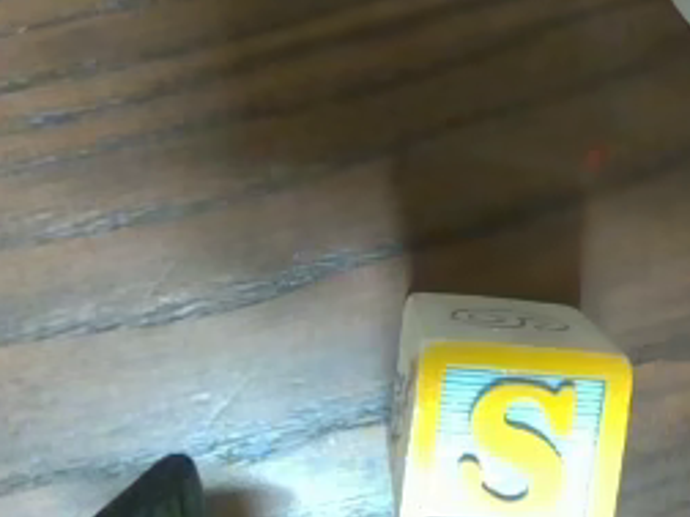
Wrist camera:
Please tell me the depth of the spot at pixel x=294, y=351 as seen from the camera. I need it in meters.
0.15
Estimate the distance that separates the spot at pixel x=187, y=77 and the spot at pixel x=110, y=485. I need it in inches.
3
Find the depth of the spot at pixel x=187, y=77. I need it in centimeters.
14
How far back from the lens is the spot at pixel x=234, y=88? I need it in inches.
6
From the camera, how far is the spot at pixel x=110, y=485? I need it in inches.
6
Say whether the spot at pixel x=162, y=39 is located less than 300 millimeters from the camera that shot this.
yes
